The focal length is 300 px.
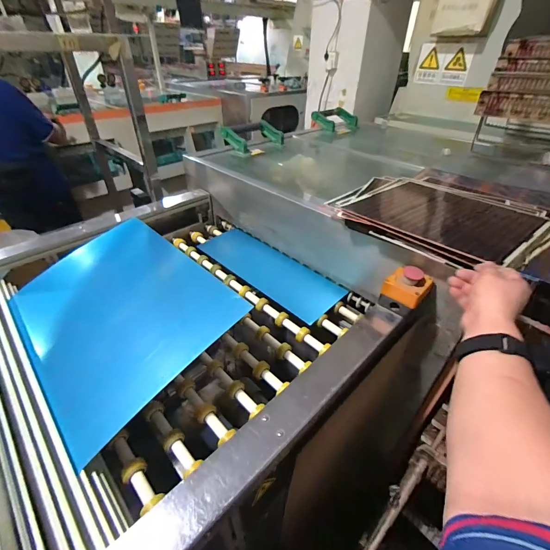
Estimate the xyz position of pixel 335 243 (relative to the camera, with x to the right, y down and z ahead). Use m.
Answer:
(0.152, -0.079, 0.748)

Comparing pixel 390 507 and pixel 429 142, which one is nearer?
pixel 390 507

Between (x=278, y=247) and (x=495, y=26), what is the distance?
1.654 meters

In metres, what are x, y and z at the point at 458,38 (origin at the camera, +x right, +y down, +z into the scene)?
(0.942, -1.216, 1.529)

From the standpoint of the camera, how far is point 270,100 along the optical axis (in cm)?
248.6

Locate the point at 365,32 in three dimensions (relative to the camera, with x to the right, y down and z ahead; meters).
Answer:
(0.512, -1.374, 1.682)

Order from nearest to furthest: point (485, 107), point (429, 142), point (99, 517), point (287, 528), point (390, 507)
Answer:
1. point (99, 517)
2. point (390, 507)
3. point (287, 528)
4. point (485, 107)
5. point (429, 142)

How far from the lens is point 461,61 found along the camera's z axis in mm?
1579

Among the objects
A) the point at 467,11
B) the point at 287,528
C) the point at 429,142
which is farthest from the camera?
the point at 429,142

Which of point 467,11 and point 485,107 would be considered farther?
point 467,11

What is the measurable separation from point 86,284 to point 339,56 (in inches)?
76.02

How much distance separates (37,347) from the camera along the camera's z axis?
564 mm

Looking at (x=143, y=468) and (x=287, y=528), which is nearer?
(x=143, y=468)

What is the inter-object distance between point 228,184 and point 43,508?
0.843 meters

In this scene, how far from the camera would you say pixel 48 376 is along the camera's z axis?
0.526 m

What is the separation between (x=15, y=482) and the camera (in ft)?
1.251

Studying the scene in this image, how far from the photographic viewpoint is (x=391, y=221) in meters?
0.888

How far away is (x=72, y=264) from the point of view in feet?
2.301

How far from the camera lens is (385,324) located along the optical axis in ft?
1.972

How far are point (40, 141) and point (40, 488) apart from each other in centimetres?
166.5

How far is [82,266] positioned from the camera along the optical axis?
700 mm

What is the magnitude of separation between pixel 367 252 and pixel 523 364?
39.2 centimetres

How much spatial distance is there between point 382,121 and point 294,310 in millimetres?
1287
